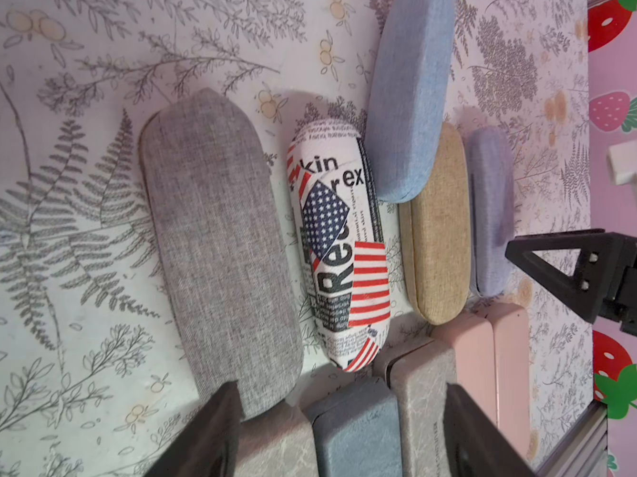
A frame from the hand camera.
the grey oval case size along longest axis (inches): 6.3
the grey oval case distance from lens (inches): 6.2
